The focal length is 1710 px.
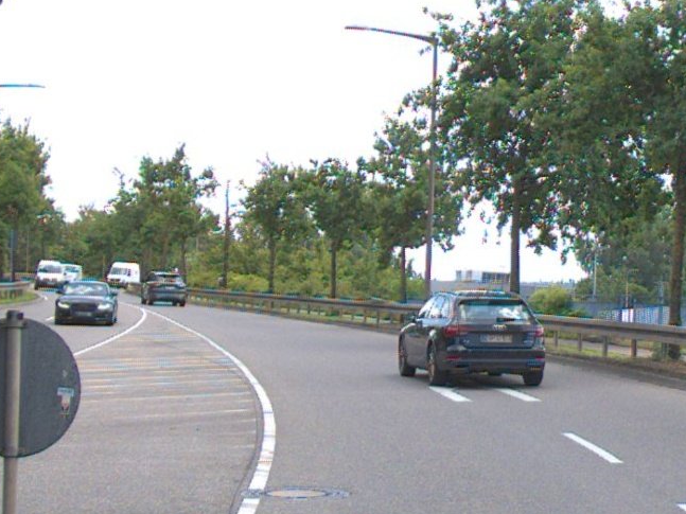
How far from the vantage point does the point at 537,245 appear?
1833 inches

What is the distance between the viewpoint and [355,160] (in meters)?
68.1

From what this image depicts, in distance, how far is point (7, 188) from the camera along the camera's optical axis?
77.8m

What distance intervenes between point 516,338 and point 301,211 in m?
41.9

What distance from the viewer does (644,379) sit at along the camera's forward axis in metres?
28.7

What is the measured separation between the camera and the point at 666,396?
24.8 m

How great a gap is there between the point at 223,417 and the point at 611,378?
9567 millimetres

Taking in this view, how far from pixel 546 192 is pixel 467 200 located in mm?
5564

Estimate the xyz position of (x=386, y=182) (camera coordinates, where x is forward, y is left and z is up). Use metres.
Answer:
(56.13, -1.45, 2.32)

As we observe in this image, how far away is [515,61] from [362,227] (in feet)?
88.2

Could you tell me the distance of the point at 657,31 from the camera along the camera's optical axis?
30400 millimetres

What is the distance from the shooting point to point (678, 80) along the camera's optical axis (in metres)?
30.5

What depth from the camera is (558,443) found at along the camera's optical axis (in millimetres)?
17766

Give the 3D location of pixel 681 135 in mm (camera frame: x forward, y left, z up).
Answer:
(28791, -5752, 1989)

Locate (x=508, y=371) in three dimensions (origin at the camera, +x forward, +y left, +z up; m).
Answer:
(25.57, -2.48, -1.64)

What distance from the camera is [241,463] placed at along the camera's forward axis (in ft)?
53.3

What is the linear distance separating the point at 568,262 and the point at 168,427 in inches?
850
